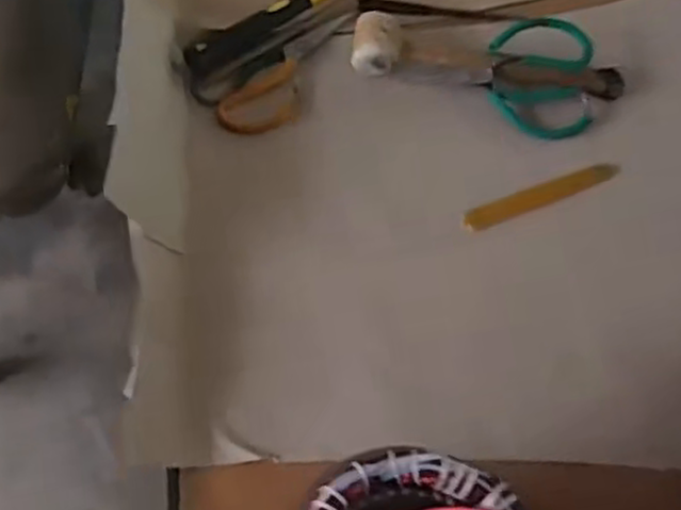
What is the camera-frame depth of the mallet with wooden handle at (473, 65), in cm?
75.1
